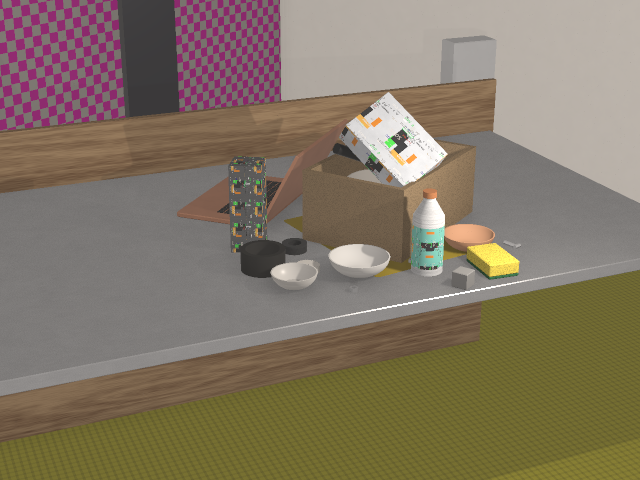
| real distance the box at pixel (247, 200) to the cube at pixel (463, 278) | 0.51 m. |
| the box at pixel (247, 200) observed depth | 2.33 m. |
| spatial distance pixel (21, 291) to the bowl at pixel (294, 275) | 0.57 m. |
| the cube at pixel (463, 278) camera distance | 2.19 m. |
